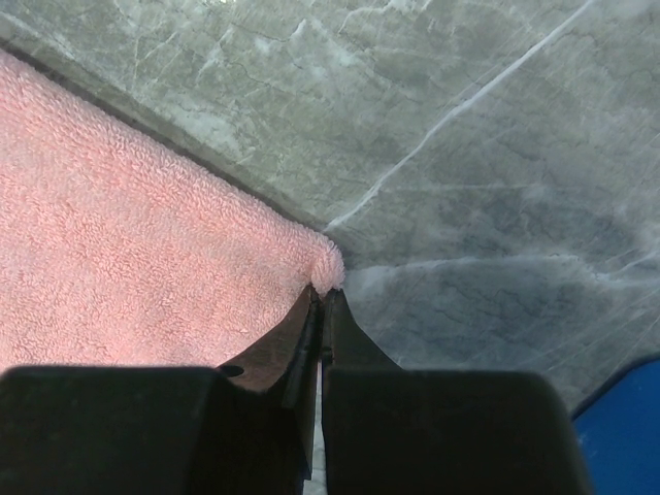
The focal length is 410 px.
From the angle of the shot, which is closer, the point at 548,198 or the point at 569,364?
the point at 548,198

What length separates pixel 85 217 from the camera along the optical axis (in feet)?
0.426

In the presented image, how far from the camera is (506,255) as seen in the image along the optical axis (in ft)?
0.504

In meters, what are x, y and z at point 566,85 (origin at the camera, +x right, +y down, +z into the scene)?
(0.073, -0.051, 0.127)

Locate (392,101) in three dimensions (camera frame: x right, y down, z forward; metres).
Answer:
(0.017, -0.045, 0.125)

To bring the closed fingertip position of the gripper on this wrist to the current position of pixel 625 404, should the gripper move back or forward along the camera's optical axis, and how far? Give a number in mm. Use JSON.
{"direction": "forward", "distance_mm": 26}

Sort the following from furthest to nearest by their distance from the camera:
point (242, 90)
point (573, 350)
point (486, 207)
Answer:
point (573, 350)
point (486, 207)
point (242, 90)

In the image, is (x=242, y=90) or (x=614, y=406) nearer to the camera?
(x=242, y=90)

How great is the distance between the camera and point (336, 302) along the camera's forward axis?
12.2 cm

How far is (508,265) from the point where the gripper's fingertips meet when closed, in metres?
0.072

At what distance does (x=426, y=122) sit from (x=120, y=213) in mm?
103

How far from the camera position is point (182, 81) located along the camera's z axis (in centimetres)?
11.8

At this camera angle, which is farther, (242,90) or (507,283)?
(507,283)

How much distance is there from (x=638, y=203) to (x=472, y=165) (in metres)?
0.068

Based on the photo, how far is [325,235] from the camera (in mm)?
143

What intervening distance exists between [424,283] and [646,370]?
11.4cm

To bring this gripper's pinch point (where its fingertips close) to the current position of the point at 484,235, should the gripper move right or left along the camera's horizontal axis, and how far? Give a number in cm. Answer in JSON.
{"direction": "right", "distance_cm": 5.9}

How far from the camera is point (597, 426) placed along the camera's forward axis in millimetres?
181

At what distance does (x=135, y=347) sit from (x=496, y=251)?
5.65 inches

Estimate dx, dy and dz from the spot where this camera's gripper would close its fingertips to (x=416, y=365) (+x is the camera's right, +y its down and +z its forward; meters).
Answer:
(0.039, 0.033, 0.025)

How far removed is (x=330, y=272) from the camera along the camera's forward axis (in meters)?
0.142

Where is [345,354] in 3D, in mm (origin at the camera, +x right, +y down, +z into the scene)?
(2, 23, 84)

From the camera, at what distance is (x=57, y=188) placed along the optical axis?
12.5 centimetres

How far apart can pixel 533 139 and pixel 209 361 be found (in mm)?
145

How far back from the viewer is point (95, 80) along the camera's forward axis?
0.379ft

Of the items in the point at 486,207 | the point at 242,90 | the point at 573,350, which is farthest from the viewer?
the point at 573,350

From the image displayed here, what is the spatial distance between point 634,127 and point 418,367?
0.123 metres
